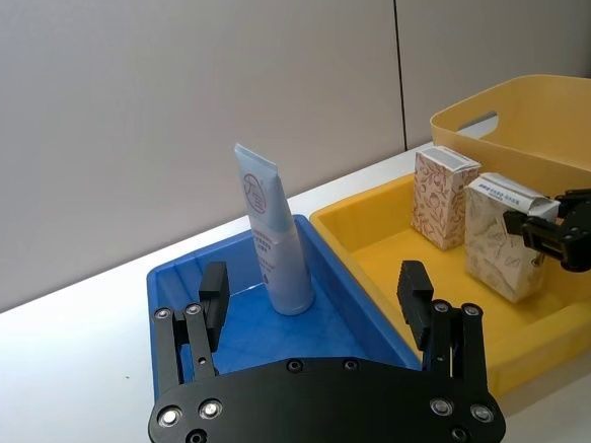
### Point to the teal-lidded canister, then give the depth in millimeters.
Teal-lidded canister not visible

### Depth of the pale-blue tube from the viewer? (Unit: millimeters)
333

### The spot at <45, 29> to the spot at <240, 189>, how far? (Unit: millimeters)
293

